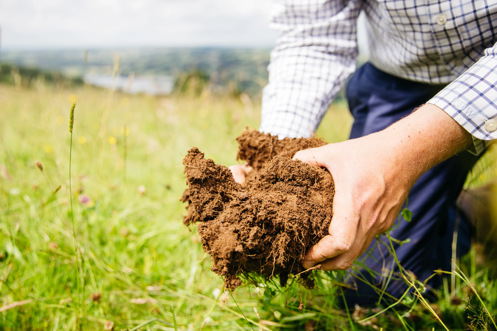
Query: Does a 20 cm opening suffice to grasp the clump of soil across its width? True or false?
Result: true
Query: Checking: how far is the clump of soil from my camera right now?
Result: 30.7 cm
